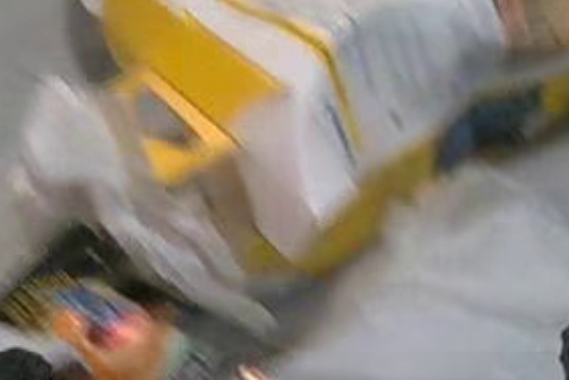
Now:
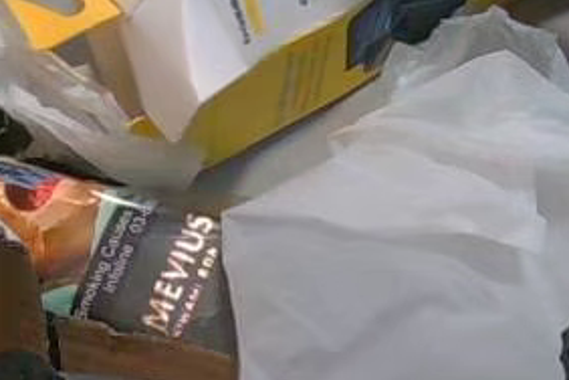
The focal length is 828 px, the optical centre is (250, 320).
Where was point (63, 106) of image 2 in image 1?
[186, 229]
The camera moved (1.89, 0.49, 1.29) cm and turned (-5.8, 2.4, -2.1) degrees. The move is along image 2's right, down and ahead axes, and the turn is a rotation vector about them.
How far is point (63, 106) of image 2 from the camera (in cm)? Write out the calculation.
Match in image 1: (186, 229)
Lens distortion: small
Corrected for the turn = (186, 229) rotated by (5.8, -2.4, 2.1) degrees = (155, 139)
Shift in x = 155 - 63 = 92 px
Pixels from centre = 155 - 250 = -95 px
Depth = (focal length × move right - pixels from centre × move ahead) / shift = (828 × 1.89 - (-95) × 1.29) / 92 = (1564.92 - (-122.55)) / 92 = 1687.47 / 92 = 18.3 cm
